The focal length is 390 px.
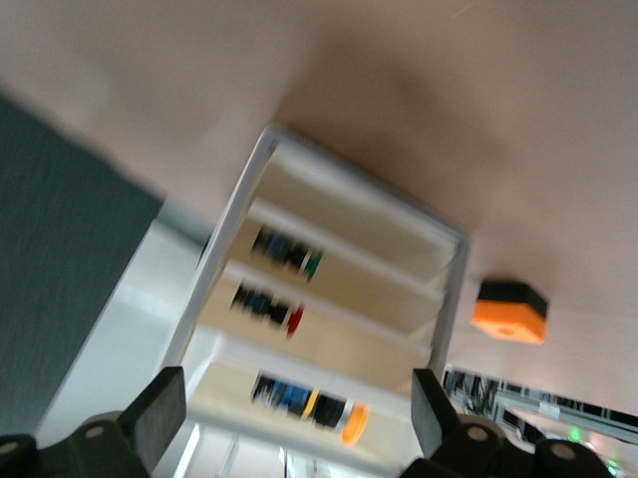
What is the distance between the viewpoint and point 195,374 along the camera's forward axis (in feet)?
1.117

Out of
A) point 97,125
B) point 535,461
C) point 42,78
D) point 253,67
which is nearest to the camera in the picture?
point 535,461

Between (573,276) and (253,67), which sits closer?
(253,67)

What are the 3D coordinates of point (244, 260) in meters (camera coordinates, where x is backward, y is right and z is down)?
(-0.437, -0.087, 0.019)

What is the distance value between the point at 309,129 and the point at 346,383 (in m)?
0.261

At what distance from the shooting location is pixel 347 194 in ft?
1.460

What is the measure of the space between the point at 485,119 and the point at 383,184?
0.158 m

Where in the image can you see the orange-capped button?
(348, 423)

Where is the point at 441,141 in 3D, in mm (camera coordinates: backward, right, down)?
(-340, 105, -90)

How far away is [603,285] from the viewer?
46.7 cm

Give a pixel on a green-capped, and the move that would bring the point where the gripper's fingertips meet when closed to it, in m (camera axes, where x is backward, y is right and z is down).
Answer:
(289, 254), offset (-0.289, -0.028, -0.049)

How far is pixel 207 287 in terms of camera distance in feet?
1.160

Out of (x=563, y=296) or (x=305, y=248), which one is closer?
(x=305, y=248)

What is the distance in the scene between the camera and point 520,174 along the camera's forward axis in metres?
0.341

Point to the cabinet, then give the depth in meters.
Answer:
[438,299], 0.459 meters

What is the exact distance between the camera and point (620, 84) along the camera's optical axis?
0.768 ft

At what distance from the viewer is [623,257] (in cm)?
39.9

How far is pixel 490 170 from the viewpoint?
1.152 ft

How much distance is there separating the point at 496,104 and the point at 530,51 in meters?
0.048

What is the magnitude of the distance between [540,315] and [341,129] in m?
0.414
